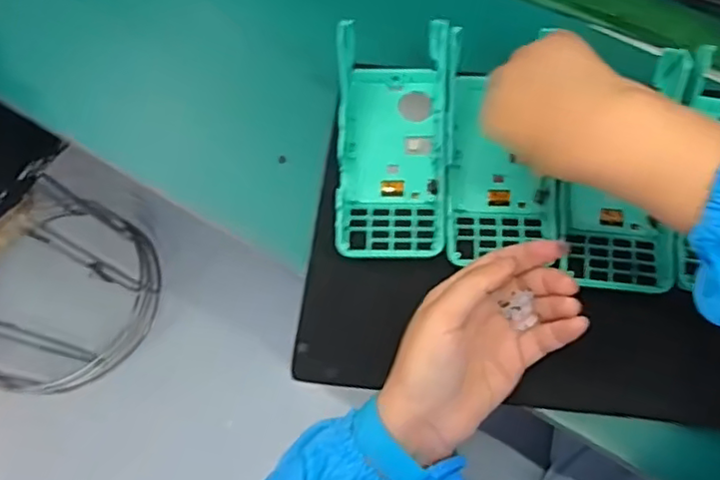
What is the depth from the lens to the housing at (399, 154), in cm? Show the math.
Opposite edges: (431, 22), (428, 257)
True size across the line of sight ≈ 16.9 cm
Size in pixels = sqrt((431 - 428)^2 + (257 - 22)^2) = 235 px
Focal length ≈ 610 px
Depth = focal length * true size / size in pixels = 610 * 16.9 / 235 = 43.9 cm
